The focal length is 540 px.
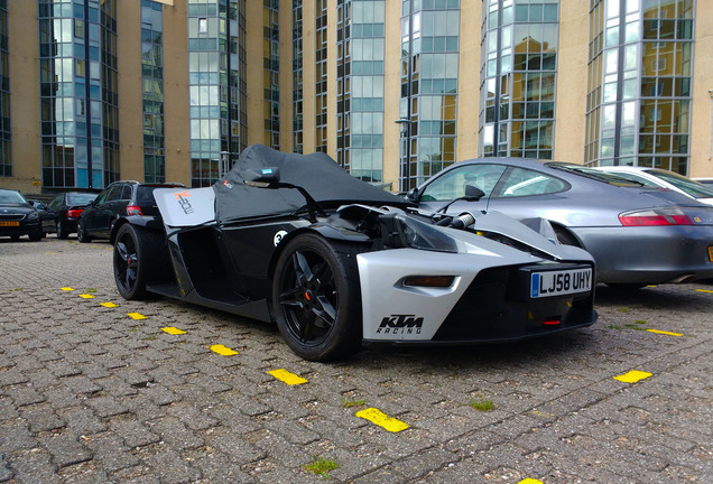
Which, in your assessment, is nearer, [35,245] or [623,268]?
[623,268]

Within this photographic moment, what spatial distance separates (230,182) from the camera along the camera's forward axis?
4145 mm

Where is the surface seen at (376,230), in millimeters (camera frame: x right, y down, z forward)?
(111, -67, 3043)

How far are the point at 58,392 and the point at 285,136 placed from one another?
46.3m

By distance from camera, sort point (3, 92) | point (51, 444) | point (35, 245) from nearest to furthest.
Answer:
point (51, 444)
point (35, 245)
point (3, 92)

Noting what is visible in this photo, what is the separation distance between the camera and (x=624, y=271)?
14.3ft

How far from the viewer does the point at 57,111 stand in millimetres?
37375

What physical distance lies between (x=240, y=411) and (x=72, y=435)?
66cm

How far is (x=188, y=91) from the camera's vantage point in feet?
142

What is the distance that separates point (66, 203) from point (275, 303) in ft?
49.9

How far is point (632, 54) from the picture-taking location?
84.7 feet

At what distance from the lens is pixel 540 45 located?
31531 mm

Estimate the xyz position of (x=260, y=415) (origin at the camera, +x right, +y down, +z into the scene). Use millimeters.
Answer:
(-415, 751, 2332)

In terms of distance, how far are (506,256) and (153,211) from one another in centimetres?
340

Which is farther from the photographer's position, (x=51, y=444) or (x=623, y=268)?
(x=623, y=268)

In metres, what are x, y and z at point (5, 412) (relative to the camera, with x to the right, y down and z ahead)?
(-1.52, 0.74, 2.33)

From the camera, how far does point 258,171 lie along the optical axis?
315 centimetres

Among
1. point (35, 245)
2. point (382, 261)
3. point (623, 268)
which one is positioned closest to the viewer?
point (382, 261)

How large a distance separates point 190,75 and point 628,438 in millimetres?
45775

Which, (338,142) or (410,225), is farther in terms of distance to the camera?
(338,142)

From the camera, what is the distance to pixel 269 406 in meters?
2.44

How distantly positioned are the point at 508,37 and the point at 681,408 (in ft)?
108

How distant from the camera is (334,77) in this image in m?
42.2
